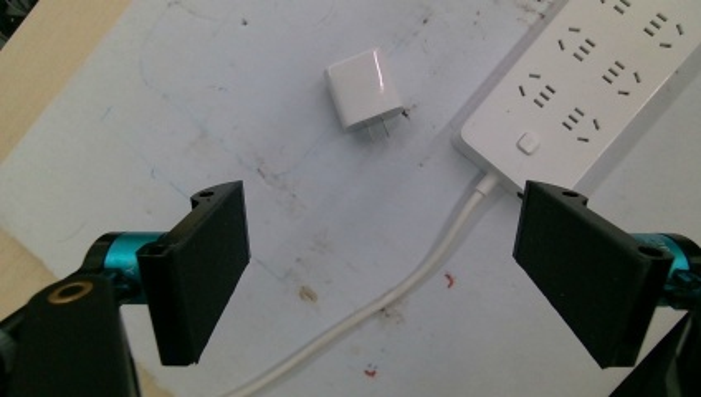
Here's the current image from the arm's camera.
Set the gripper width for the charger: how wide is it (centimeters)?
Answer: Approx. 4.5 cm
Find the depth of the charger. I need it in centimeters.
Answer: Approx. 25.9 cm
